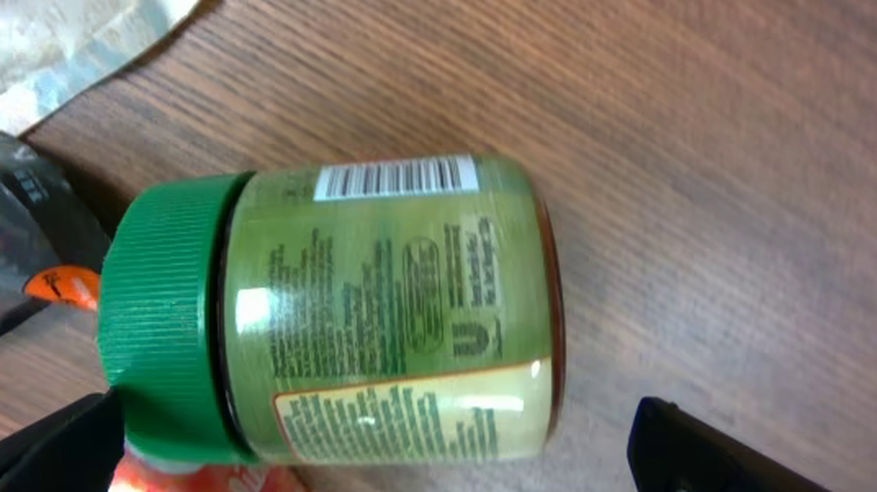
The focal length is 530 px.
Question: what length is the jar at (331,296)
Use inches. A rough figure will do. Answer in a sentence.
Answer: The estimate for the length of the jar at (331,296) is 3 in.

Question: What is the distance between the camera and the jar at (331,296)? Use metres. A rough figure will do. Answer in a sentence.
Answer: Relative to the camera, the jar at (331,296) sits at a depth of 0.09 m.

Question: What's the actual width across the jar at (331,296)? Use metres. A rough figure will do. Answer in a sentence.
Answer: To grasp the jar at (331,296), the gripper must open about 0.06 m.

